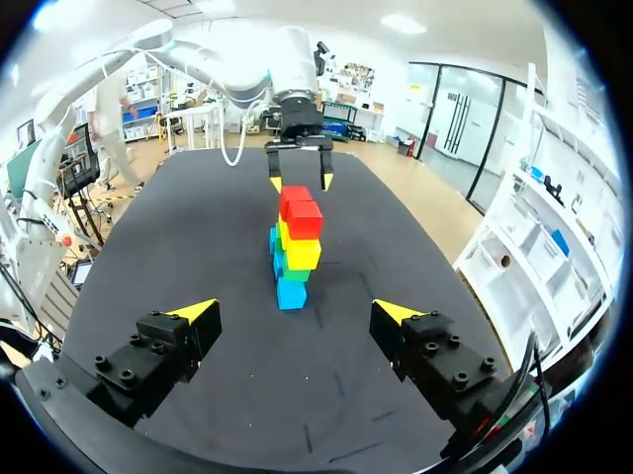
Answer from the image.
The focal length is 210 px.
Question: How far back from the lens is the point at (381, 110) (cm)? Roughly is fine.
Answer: Around 400 centimetres.

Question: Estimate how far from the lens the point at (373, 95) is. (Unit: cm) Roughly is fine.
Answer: 378 centimetres, roughly.

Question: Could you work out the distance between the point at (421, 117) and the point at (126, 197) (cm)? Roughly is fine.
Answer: About 532 centimetres.

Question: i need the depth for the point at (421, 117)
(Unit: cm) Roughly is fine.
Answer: About 354 centimetres.

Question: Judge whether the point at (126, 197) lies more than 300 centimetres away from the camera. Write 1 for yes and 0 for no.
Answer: 0

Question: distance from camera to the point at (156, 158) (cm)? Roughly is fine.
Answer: 238 centimetres or so.

